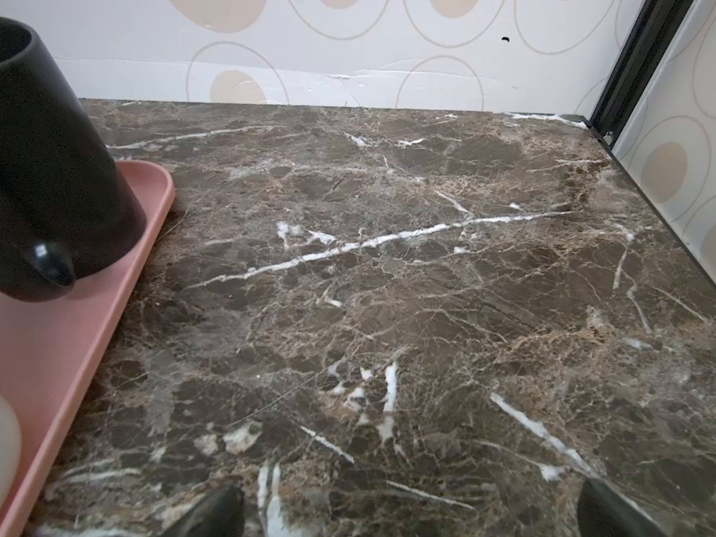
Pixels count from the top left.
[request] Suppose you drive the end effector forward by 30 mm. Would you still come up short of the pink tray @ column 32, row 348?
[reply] yes
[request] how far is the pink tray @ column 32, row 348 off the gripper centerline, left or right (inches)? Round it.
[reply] From here, 7 in to the left.
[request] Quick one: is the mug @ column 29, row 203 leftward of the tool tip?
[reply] yes
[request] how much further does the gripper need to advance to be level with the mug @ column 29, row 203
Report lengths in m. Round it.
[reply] The mug @ column 29, row 203 is 0.11 m ahead.
